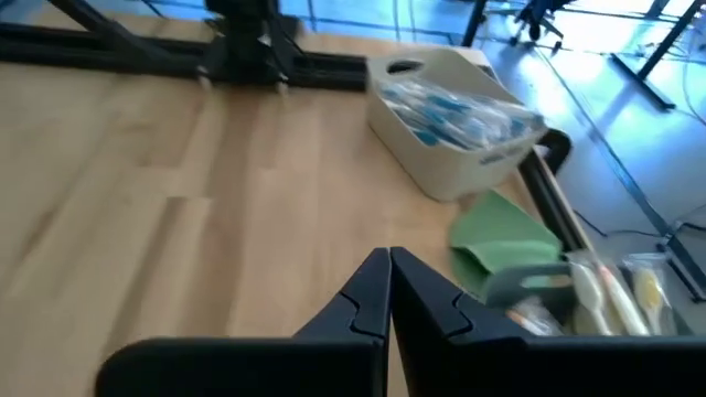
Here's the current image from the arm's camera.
I'm checking: the surface at (147, 66) further than 40 inches from the camera?
A) No
B) Yes
Answer: A
Pick the nearer of the beige bin @ (452, 110) and the surface at (207, 23).
A) the surface at (207, 23)
B) the beige bin @ (452, 110)
Answer: B
depth of the surface at (640, 39)
A) 865 inches
B) 123 inches
C) 235 inches
D) 451 inches
Answer: B
Please report the distance between the lens and the surface at (225, 42).
A) 37 inches
B) 135 inches
C) 19 inches
D) 70 inches
Answer: C
Would you say the surface at (246, 119) or the surface at (646, 130) is farther from the camera?
A) the surface at (646, 130)
B) the surface at (246, 119)
Answer: A
Give me the depth of the surface at (149, 246).
A) 13 inches
B) 9 inches
Answer: A
